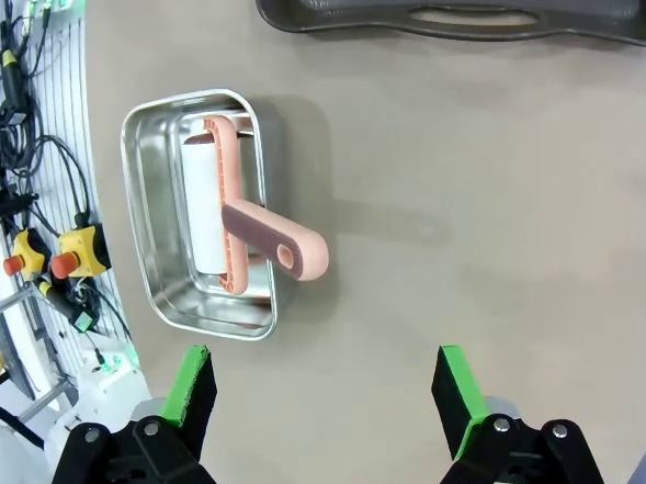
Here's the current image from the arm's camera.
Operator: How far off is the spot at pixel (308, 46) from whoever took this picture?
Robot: I'd estimate 26.5 cm.
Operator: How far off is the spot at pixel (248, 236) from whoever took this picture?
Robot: I'd estimate 23.3 cm.
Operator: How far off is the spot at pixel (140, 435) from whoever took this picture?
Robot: I'd estimate 8.4 cm.
